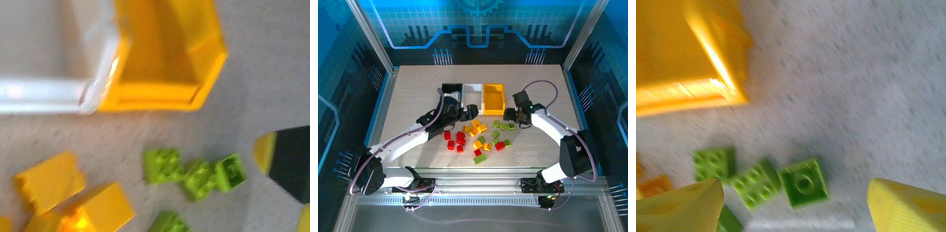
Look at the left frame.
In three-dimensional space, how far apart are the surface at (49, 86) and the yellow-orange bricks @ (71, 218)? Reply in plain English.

The distance from the surface at (49, 86) to the yellow-orange bricks @ (71, 218) is 3.9in.

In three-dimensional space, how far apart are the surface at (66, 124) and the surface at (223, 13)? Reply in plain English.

The distance from the surface at (66, 124) to the surface at (223, 13) is 11.7in.

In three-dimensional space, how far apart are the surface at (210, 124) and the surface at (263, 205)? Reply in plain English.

The distance from the surface at (210, 124) to the surface at (263, 205) is 4.7in.

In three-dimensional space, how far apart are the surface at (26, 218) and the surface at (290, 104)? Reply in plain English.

The distance from the surface at (26, 218) to the surface at (290, 104) is 16.1in.

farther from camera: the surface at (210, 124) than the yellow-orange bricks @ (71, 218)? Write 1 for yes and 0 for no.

1

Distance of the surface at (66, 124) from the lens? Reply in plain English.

The surface at (66, 124) is at a depth of 11.1in.

